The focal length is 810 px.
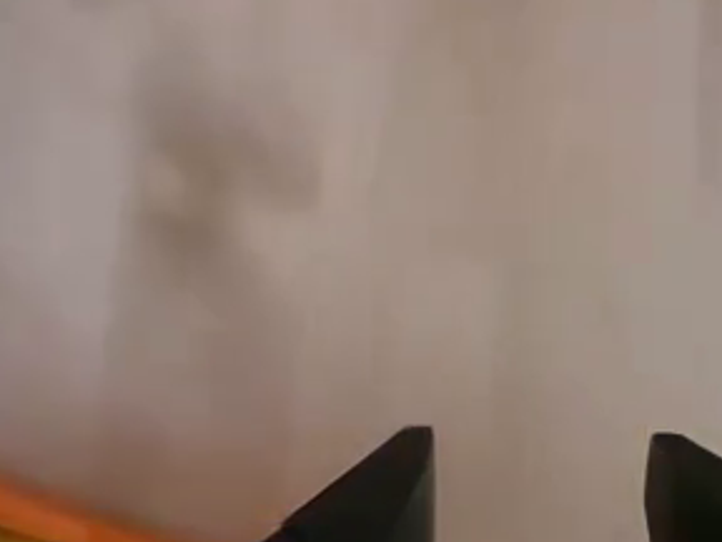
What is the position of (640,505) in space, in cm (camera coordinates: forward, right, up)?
(19.1, 6.9, -5.8)

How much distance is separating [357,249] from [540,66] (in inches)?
2.63

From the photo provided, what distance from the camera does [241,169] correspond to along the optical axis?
206 millimetres

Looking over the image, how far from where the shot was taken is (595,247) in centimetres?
20.1

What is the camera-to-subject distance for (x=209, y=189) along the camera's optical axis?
205mm

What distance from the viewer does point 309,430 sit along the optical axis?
0.643 ft

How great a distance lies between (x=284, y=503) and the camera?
19.4 cm

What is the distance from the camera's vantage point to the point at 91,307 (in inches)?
7.94

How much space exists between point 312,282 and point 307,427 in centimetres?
3.5

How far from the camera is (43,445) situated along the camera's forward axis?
0.197 meters

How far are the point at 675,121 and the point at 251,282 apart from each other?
11.5 cm

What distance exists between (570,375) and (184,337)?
9.4 centimetres

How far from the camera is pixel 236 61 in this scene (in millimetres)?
210

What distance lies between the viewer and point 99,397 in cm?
19.9

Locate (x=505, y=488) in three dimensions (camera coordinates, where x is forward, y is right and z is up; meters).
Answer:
(0.192, 0.035, -0.053)

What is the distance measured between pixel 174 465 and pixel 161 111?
0.282ft

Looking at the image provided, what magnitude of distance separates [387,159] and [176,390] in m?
0.076

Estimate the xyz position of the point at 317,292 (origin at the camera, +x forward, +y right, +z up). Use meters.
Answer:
(0.201, -0.010, -0.005)
